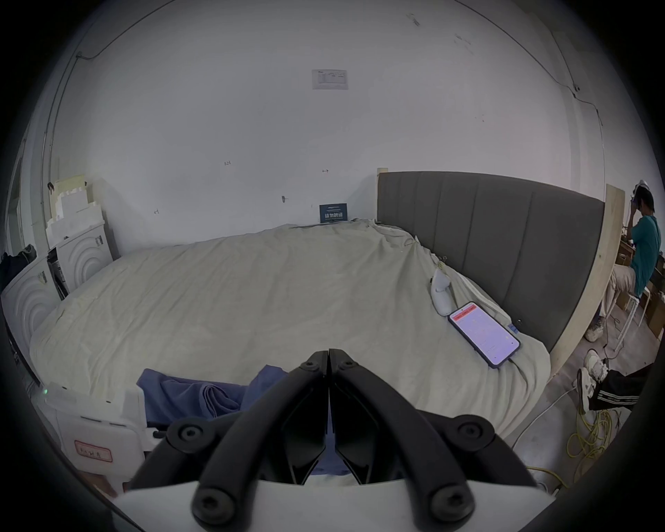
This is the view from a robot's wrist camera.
[request] Compute the depth of point (458, 316) in camera coordinates. Answer in millimeters. Number only.
[reply] 358
[request] Compute the depth of point (325, 124) in camera coordinates. Answer in millimeters. Number only.
[reply] 995
[request] Compute the depth of point (198, 312) in camera coordinates. Answer in millimeters. Number only.
[reply] 425
[request] Compute the depth of point (418, 379) in camera coordinates. Answer in millimeters. Number only.
[reply] 256
[request] Compute the depth of point (408, 208) in camera coordinates. Answer in millimeters. Number only.
[reply] 751
